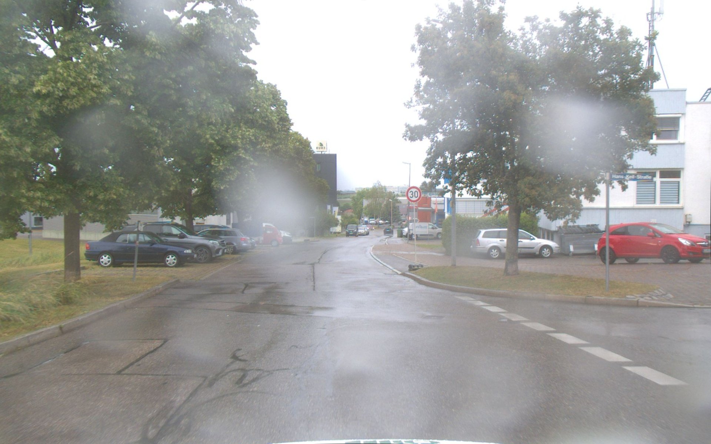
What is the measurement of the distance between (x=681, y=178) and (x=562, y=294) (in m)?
24.0

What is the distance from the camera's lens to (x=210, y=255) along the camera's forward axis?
85.7 ft

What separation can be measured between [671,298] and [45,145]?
12.2 m

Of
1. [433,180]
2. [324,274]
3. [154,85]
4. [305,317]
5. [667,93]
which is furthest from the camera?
[667,93]

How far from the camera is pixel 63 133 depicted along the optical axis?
1184 cm

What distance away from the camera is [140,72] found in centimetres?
1377

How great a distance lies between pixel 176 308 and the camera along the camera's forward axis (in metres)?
11.4

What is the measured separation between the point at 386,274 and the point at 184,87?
9599 mm

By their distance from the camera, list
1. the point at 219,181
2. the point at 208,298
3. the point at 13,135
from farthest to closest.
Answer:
the point at 219,181 > the point at 208,298 > the point at 13,135

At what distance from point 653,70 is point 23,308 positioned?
14.3 m

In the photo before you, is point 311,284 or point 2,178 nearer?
point 2,178

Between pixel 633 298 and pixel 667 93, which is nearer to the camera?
pixel 633 298

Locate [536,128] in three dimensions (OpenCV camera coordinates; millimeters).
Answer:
(3970, -1944, 13547)

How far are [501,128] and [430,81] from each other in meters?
2.92

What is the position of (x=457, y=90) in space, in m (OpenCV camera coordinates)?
(2.20, -2.78, 13.57)

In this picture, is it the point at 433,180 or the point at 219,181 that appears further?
the point at 219,181

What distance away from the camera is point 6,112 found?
37.2ft

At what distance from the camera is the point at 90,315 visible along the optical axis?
9.37m

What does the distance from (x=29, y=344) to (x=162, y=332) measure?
64.4 inches

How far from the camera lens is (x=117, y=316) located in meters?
10.1

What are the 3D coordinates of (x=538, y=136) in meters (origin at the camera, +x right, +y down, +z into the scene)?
(4.25, -1.87, 14.29)

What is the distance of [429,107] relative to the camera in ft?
49.8

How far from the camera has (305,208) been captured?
5227 cm
